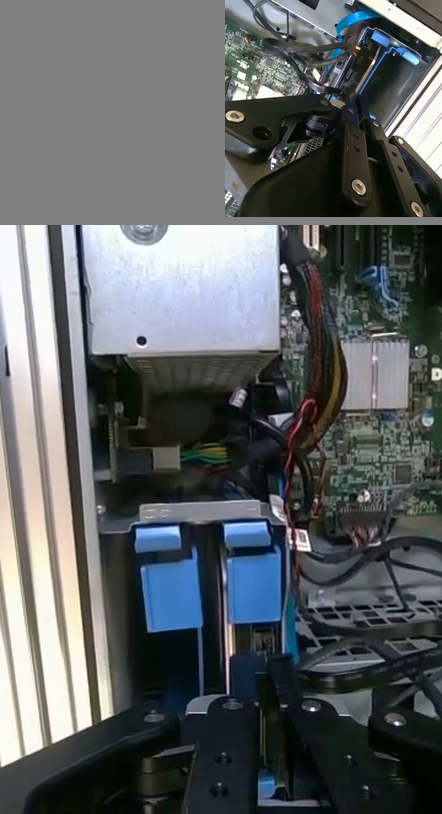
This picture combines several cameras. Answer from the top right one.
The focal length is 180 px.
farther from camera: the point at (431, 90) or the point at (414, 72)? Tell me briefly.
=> Looks like the point at (431, 90).
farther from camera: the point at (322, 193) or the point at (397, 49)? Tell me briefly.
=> Looks like the point at (397, 49).
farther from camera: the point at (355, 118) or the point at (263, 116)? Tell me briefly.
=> Looks like the point at (355, 118).
